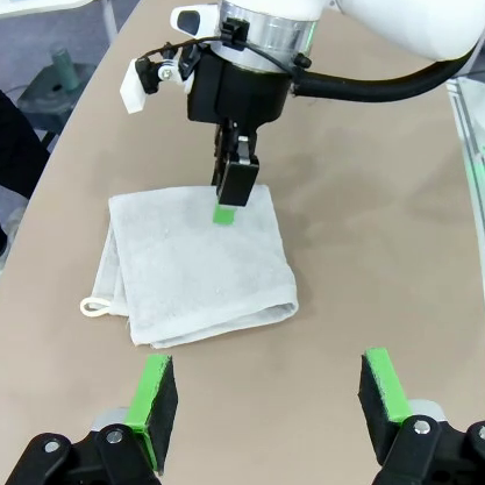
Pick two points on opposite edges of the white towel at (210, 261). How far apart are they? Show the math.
Actual span ≈ 22.1 cm
Endpoints: (95, 278), (283, 251)
Span in the image = √((283 - 95)² + (278 - 251)²) = 190 px
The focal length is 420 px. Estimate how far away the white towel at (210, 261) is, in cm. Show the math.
Depth = focal length · actual span / span in the image = 420 · 22.1 / 190 = 48.9 cm
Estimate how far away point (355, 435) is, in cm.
40.0
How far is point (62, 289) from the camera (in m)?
0.46
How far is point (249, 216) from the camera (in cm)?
50.6
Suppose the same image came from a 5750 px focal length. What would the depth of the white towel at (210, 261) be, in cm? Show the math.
Depth = focal length · actual span / span in the image = 5750 · 22.1 / 190 = 668.8 cm
